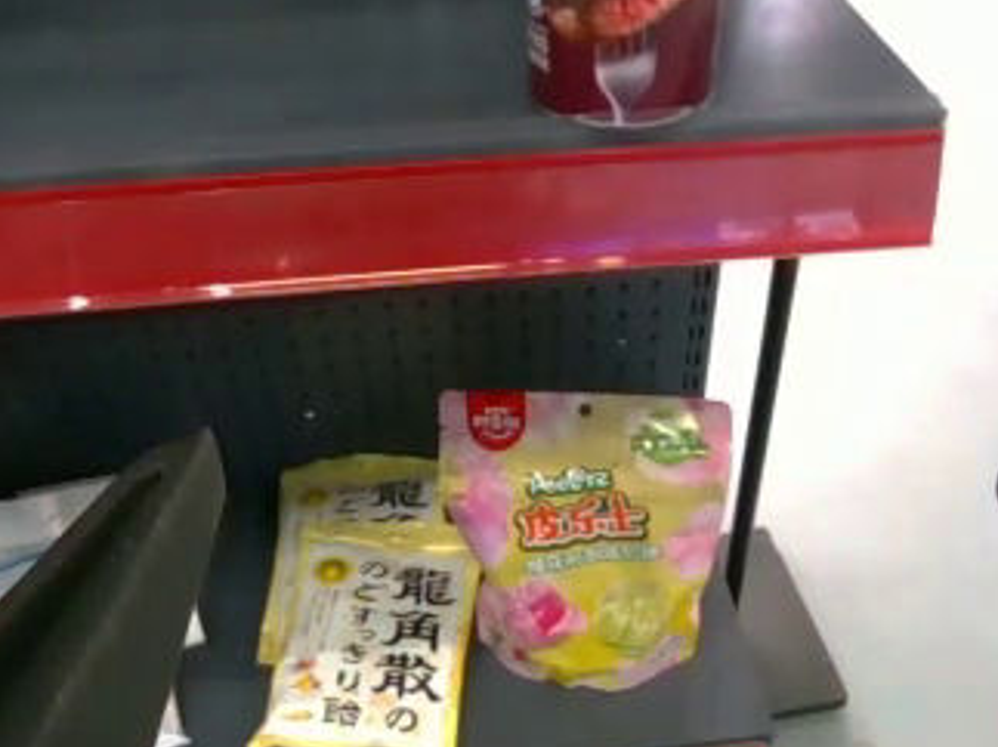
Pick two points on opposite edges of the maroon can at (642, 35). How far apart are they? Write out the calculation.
Physical size ≈ 6.0 cm
Endpoints: (529, 35), (715, 35)
Size in the image = 715 - 529 = 186 px
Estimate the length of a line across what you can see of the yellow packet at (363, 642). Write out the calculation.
Physical size ≈ 12.0 cm
Endpoints: (291, 633), (465, 655)
Size in the image = √((465 - 291)² + (655 - 633)²) = 175 px
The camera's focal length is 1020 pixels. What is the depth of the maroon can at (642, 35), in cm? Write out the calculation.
Depth = focal length · physical size / size in the image = 1020 · 6.0 / 186 = 32.9 cm
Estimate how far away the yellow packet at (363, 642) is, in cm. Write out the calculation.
Depth = focal length · physical size / size in the image = 1020 · 12.0 / 175 = 69.9 cm
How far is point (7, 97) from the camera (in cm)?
37.4
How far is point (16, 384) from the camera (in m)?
0.754
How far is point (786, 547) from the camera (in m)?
1.515
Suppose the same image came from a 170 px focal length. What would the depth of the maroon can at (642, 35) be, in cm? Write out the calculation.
Depth = focal length · physical size / size in the image = 170 · 6.0 / 186 = 5.5 cm
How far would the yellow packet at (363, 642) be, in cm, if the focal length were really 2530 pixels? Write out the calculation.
Depth = focal length · physical size / size in the image = 2530 · 12.0 / 175 = 173.5 cm
